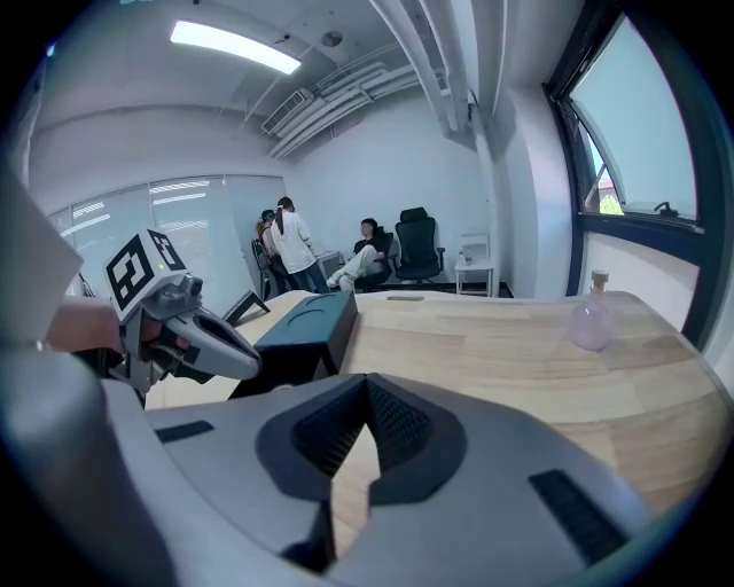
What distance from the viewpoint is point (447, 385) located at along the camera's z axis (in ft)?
0.67

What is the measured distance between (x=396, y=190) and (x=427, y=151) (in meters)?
0.66

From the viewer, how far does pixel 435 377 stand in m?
0.22

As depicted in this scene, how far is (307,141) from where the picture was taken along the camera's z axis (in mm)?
2498

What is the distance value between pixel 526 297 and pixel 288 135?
3.64 m

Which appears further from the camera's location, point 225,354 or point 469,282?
point 469,282

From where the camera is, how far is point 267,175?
8.224 feet

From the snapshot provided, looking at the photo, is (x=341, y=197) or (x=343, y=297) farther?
(x=341, y=197)

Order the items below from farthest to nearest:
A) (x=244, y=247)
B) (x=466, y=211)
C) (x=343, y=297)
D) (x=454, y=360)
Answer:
(x=244, y=247), (x=466, y=211), (x=343, y=297), (x=454, y=360)

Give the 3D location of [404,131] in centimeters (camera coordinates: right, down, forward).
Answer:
(48.7, -212.7, 181.7)

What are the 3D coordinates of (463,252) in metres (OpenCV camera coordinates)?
(1.046, -0.404, 1.729)

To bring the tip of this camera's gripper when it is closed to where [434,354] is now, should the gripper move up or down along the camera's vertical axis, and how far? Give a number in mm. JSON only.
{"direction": "down", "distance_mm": 55}

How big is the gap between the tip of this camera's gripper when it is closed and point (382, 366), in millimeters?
183

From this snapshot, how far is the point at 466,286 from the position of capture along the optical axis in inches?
87.46

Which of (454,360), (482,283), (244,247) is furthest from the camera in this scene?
(244,247)

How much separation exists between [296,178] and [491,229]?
3338 millimetres

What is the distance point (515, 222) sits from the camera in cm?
130.6

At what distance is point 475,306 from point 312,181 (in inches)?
130.48

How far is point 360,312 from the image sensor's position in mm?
495

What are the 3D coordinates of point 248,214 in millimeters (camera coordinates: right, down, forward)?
(-1929, -1209, 2347)

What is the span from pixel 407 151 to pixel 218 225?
2867 millimetres

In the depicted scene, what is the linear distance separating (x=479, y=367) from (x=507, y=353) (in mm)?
57

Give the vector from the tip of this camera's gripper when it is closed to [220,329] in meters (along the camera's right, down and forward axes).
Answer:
(-0.171, -0.005, 0.064)

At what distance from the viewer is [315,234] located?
10.122 ft

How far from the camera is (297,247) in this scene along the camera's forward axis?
1.82 m

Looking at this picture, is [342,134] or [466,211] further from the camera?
[342,134]

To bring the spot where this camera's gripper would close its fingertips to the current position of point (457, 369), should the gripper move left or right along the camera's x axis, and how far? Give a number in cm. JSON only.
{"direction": "right", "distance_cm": 13.7}
